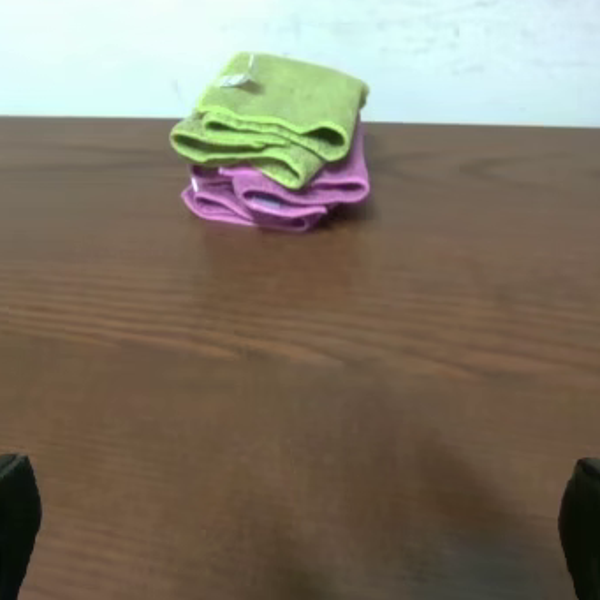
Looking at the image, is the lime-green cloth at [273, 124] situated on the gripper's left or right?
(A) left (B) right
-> (A) left
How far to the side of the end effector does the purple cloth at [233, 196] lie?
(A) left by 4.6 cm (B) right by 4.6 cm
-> (A) left by 4.6 cm
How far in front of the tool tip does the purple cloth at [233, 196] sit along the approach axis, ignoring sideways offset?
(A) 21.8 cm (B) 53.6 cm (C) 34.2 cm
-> (C) 34.2 cm
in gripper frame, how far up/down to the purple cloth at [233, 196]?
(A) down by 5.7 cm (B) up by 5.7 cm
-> (A) down by 5.7 cm
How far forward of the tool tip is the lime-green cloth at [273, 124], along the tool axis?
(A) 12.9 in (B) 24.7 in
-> (A) 12.9 in
